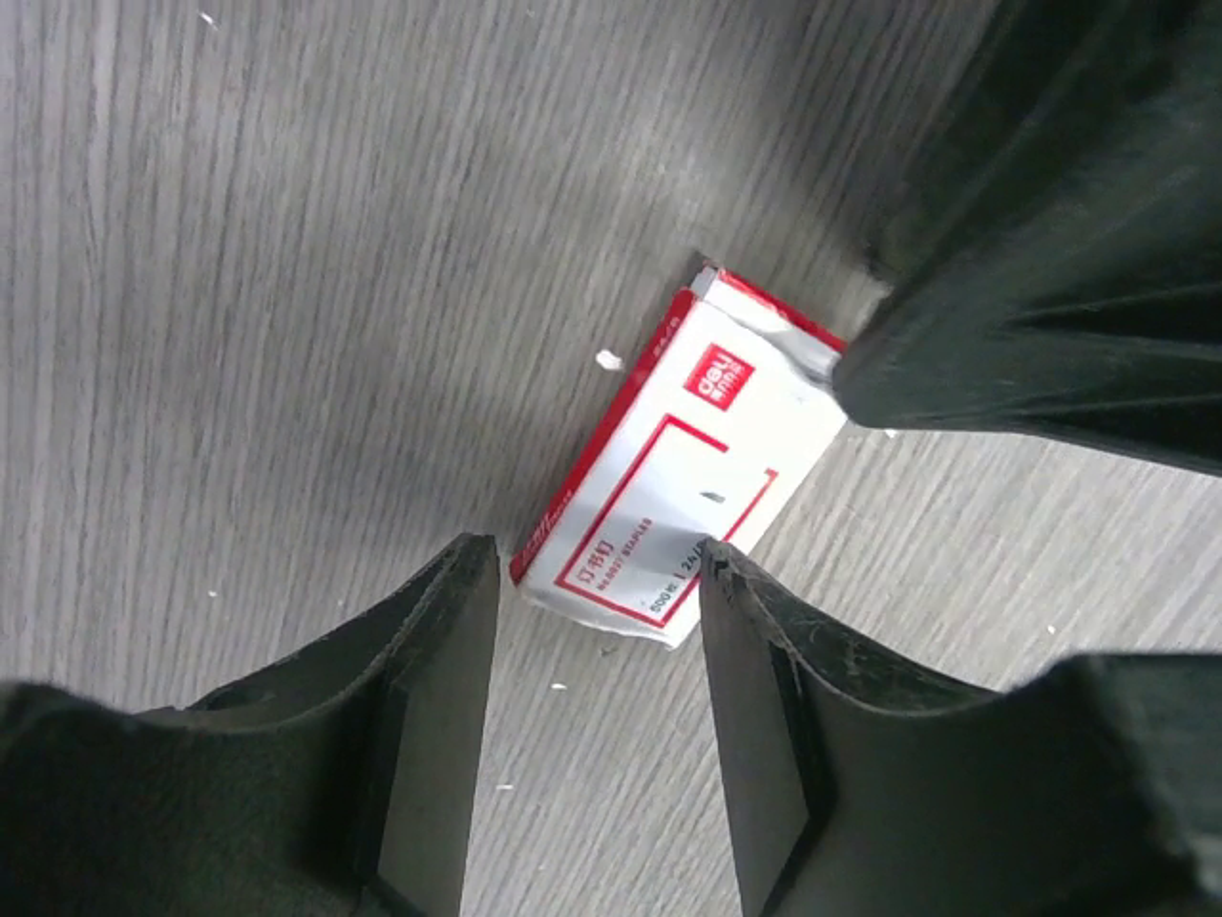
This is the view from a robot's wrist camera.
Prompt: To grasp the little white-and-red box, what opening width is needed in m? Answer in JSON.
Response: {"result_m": 0.039}

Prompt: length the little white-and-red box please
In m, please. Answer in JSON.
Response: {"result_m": 0.073}

